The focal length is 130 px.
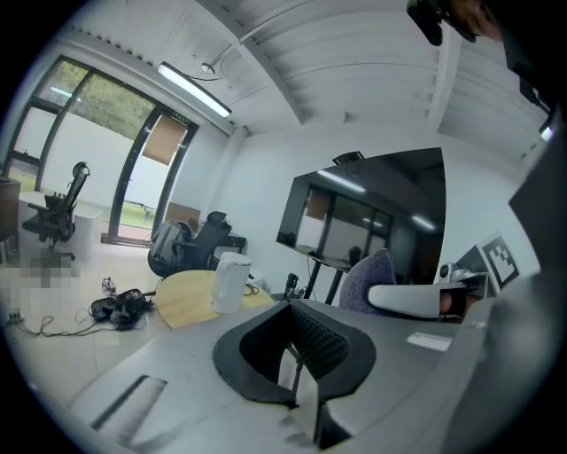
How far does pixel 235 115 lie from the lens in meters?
2.00

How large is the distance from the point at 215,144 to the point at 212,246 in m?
2.24

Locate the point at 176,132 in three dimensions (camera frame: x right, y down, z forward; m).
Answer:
(-2.048, -1.780, 1.743)

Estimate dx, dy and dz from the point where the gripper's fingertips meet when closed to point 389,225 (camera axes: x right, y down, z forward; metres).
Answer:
(0.471, -0.065, 0.426)

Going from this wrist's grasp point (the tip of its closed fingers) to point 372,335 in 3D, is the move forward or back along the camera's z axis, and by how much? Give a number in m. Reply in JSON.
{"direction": "back", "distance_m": 0.058}

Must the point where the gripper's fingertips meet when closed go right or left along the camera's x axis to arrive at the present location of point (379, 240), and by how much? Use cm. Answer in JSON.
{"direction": "right", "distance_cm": 43.4}

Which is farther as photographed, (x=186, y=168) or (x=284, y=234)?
(x=186, y=168)

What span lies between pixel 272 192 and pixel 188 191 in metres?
1.68

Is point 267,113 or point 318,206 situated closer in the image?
point 318,206

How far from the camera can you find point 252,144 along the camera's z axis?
87.51 inches

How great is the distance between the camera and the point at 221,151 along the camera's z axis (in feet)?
7.86

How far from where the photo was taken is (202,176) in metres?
2.23

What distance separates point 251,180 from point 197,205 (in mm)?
1235

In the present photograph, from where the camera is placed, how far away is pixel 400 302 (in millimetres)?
92

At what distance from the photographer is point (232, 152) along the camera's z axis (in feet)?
7.54

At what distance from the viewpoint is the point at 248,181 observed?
6.651 ft

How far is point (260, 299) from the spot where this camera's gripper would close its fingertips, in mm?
702

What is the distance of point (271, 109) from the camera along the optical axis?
1724mm

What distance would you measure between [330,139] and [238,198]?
1.58 metres

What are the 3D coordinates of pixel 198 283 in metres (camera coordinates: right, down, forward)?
(-0.475, 0.296, 0.608)

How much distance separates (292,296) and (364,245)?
635mm

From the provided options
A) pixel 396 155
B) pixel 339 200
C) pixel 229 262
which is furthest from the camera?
pixel 339 200

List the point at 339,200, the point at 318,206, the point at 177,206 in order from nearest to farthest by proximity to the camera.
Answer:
the point at 339,200 → the point at 318,206 → the point at 177,206

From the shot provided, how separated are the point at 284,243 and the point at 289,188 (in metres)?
0.75

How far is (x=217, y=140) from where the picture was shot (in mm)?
2262

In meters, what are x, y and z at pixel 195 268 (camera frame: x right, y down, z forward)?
(-0.941, 0.414, 1.188)
